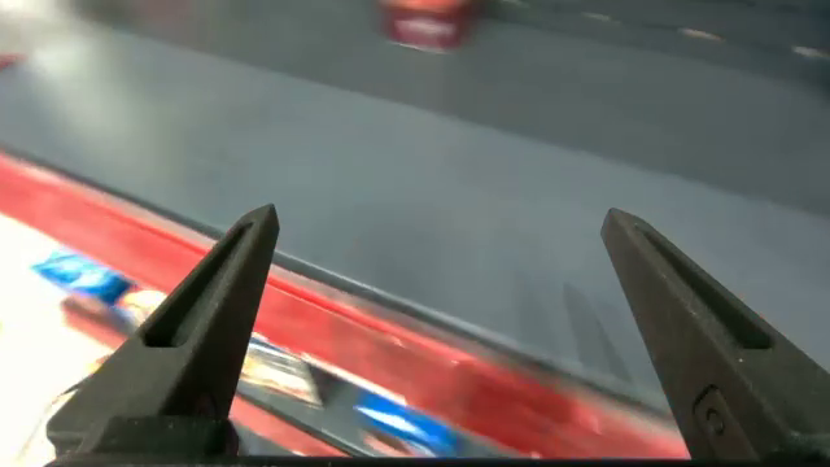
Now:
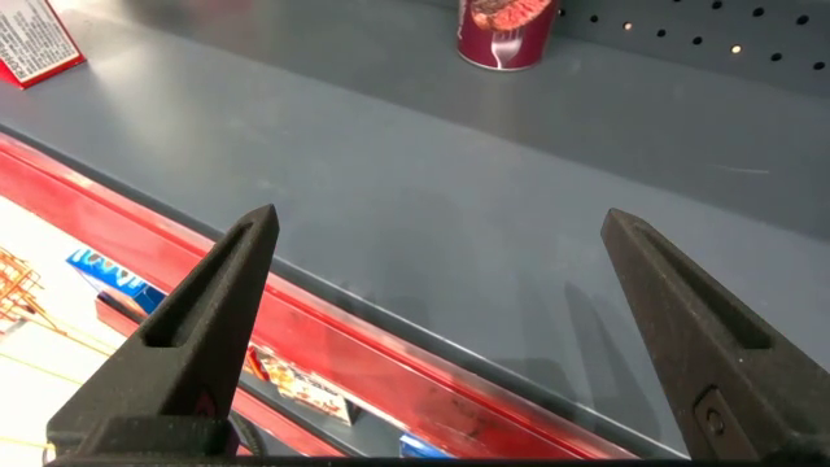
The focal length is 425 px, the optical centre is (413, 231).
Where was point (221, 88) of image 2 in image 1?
[158, 79]
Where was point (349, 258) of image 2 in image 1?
[277, 224]
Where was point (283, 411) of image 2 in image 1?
[255, 402]
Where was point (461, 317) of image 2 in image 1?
[380, 268]
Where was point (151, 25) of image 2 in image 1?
[87, 21]
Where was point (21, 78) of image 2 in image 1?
out of view
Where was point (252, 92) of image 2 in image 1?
[189, 81]
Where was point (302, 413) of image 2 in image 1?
[274, 402]
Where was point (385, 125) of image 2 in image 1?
[317, 104]
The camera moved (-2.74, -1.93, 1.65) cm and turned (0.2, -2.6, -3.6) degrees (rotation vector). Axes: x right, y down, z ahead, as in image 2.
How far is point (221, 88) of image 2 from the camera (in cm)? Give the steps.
Same point in image 1: (158, 79)
Lens distortion: small
With the camera's turn undone = (158, 79) rotated by (-0.2, 2.6, 3.6) degrees = (193, 70)
Disparity in x = 193 - 221 = -28 px
Pixels from centre = 193 - 413 = -220 px
Depth = (focal length · move right - pixels from centre · move ahead) / disparity = (425 · (-2.74) - (-220) · 1.65) / (-28) = (-1164.5 - (-363)) / (-28) = -801.5 / (-28) = 28.6 cm
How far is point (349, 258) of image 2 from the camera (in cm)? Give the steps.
Same point in image 1: (277, 224)
Lens distortion: small
With the camera's turn undone = (277, 224) rotated by (-0.2, 2.6, 3.6) degrees = (299, 218)
Disparity in x = 299 - 349 = -50 px
Pixels from centre = 299 - 413 = -114 px
Depth = (focal length · move right - pixels from centre · move ahead) / disparity = (425 · (-2.74) - (-114) · 1.65) / (-50) = (-1164.5 - (-188.1)) / (-50) = -976.4 / (-50) = 19.5 cm
